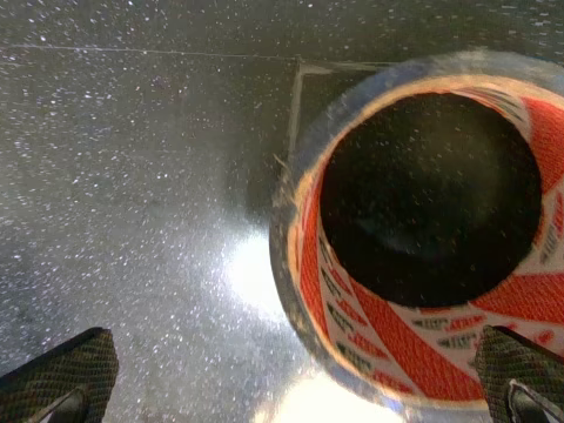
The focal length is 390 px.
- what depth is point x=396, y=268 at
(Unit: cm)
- Point x=396, y=268 sits about 14.0 cm away.
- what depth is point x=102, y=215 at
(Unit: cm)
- Point x=102, y=215 sits about 17.0 cm away.
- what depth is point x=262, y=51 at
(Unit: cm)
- Point x=262, y=51 sits about 13.6 cm away.
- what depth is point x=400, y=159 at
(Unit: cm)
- Point x=400, y=159 sits about 13.2 cm away.
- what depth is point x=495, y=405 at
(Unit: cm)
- Point x=495, y=405 sits about 8.8 cm away.
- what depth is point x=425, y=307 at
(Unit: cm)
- Point x=425, y=307 sits about 14.0 cm away.
